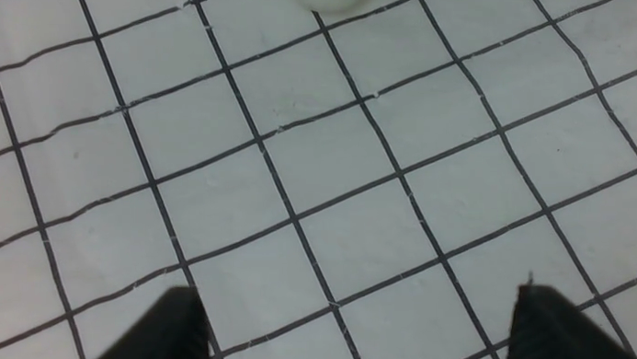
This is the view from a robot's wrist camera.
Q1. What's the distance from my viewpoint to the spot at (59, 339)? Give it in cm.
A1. 32.7 centimeters

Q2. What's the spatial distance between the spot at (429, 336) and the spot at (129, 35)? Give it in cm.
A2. 18.9 centimeters

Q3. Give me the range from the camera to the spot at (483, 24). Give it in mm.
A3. 374 millimeters

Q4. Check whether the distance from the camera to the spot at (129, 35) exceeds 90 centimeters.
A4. No

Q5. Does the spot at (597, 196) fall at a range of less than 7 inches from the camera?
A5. No

